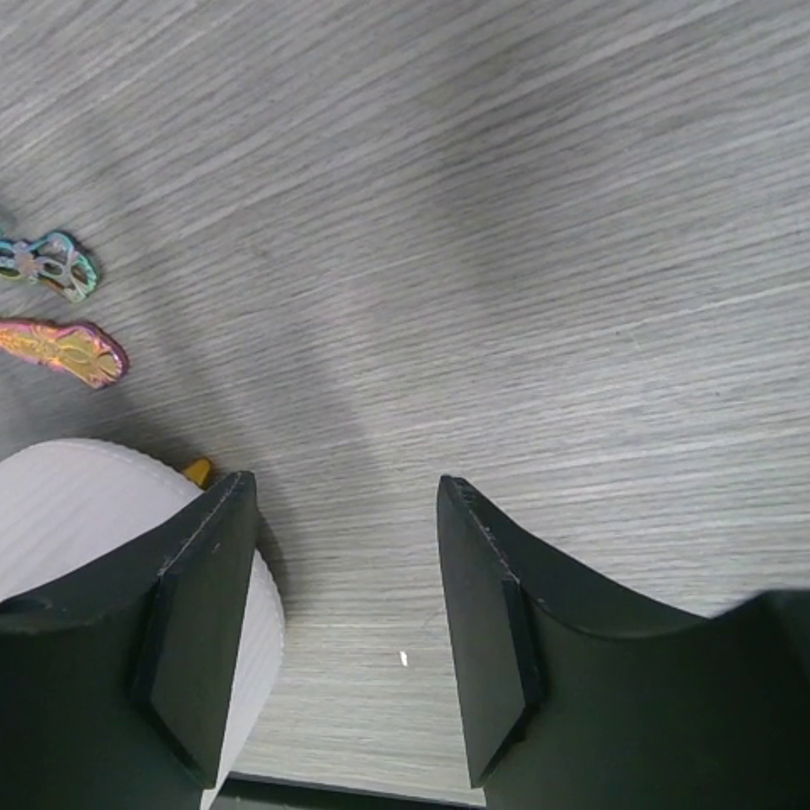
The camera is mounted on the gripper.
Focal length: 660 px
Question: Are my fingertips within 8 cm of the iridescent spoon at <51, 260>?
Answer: No.

